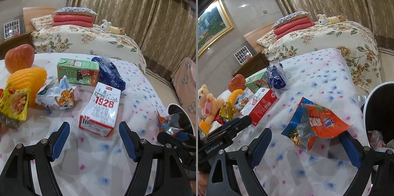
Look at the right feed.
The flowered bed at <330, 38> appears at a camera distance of 63 centimetres.
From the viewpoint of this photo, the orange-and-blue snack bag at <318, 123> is 9 centimetres away.
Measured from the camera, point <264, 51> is 127 centimetres away.
